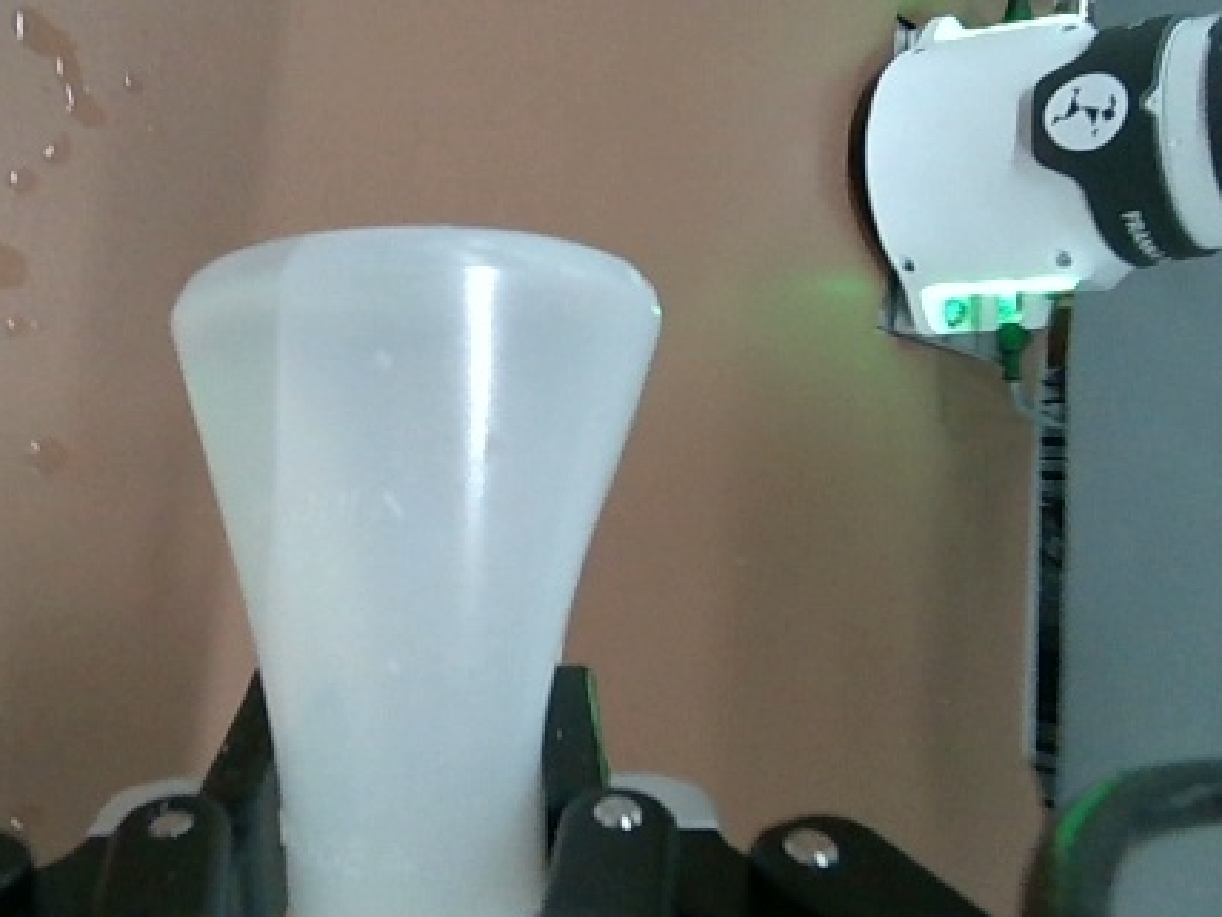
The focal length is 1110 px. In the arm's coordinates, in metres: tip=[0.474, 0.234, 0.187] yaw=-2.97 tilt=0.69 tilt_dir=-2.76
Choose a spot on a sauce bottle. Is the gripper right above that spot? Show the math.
Sauce bottle: pixel (415, 484)
Where the gripper would land: (22, 543)
Error right in the picture ≈ -0.022 m (as if seen from straight overhead; perspective puts the point's pixel right of the landing spot)
Error up in the picture ≈ 0.040 m
Picture right, in the arm's axes = (cos(yaw), sin(yaw)) = (cos(-2.97), sin(-2.97)) = (-0.985, -0.171)
Picture up, in the arm's axes = (-sin(yaw), cos(yaw)) = (0.171, -0.985)
Move = error right × picture right + error up × picture up = -0.022 × (-0.985, -0.171) + 0.040 × (0.171, -0.985) = (0.029, -0.036) m
Target = tip + move = (0.474, 0.234) + (0.029, -0.036) = (0.503, 0.198) m
Length of the move = √(0.029² + (-0.036)²) = 0.046 m
Lined up (within 0.02 m)? 0.046 ≥ 0.02, so no
